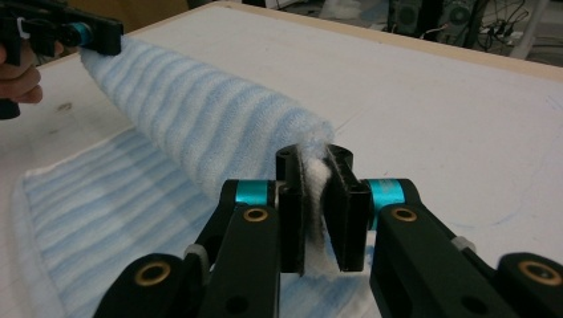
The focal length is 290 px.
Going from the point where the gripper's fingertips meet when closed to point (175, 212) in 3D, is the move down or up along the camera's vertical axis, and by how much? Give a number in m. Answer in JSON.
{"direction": "down", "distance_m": 0.032}

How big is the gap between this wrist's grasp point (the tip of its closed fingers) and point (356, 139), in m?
0.136

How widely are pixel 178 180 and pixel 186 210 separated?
0.033 metres

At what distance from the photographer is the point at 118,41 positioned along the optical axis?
0.715 ft

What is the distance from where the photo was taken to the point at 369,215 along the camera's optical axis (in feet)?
0.254

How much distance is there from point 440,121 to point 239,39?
0.315m

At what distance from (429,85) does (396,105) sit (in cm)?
4.7

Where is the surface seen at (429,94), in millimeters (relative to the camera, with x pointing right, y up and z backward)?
(138, 60, -267)

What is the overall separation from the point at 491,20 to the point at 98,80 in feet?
6.751

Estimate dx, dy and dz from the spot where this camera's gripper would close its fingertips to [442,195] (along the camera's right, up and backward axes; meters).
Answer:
(0.096, -0.017, -0.074)

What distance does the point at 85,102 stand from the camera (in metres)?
0.350

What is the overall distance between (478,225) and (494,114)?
118 mm

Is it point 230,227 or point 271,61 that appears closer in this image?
point 230,227

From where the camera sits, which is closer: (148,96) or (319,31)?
(148,96)

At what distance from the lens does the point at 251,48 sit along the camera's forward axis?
0.404 metres

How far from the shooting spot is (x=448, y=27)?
1.409 meters

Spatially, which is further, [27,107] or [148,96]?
[27,107]

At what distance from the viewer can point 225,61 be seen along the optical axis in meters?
0.383

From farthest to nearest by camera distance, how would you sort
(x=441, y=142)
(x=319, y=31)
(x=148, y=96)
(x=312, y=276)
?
(x=319, y=31)
(x=441, y=142)
(x=148, y=96)
(x=312, y=276)

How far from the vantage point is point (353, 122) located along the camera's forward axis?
0.253 m

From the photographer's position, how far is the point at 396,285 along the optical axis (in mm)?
64

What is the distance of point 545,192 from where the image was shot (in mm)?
177

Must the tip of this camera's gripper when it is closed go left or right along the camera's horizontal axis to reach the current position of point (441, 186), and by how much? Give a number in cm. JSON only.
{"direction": "right", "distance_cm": 9.8}

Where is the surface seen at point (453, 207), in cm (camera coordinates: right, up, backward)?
(10.7, -3.0, -17.9)

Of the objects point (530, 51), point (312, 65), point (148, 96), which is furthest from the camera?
point (530, 51)

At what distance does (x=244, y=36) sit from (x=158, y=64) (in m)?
0.275

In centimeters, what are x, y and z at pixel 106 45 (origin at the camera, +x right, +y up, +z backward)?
(-13.1, 8.5, -21.5)
